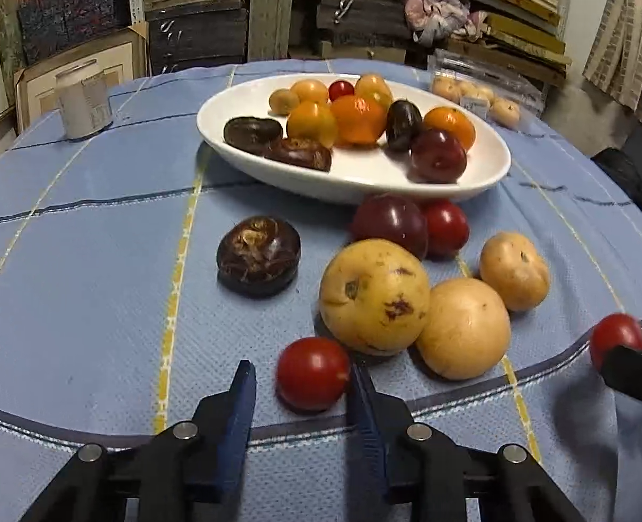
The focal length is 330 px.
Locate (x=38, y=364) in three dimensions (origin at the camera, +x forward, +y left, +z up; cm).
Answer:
(11.1, 14.1, -4.9)

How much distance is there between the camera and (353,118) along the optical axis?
230 mm

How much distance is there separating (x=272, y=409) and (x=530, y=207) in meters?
0.257

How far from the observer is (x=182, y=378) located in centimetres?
12.1

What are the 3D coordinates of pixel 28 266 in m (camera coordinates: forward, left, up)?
(0.154, 0.195, 0.002)

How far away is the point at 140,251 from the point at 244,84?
0.702ft

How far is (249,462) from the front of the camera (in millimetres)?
100

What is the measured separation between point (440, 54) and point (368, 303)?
18.07 inches

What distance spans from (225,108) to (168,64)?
3.767 feet

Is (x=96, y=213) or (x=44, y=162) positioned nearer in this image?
(x=96, y=213)

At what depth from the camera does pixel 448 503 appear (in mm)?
50

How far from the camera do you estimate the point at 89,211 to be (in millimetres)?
193

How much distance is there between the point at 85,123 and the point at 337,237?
33.1 centimetres

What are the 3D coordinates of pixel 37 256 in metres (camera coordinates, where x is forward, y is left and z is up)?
(0.160, 0.193, 0.008)

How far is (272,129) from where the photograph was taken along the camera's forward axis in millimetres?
222

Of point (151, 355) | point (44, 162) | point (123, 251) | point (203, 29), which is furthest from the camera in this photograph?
point (203, 29)

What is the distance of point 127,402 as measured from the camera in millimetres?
109

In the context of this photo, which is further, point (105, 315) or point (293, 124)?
point (293, 124)

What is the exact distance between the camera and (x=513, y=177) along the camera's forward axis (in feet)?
0.896

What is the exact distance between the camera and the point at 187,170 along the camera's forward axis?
9.10 inches

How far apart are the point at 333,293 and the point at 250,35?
1324 millimetres

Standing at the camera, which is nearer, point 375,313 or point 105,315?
point 375,313

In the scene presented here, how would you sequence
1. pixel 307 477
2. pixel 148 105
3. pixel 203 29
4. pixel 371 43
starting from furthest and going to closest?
1. pixel 371 43
2. pixel 203 29
3. pixel 148 105
4. pixel 307 477
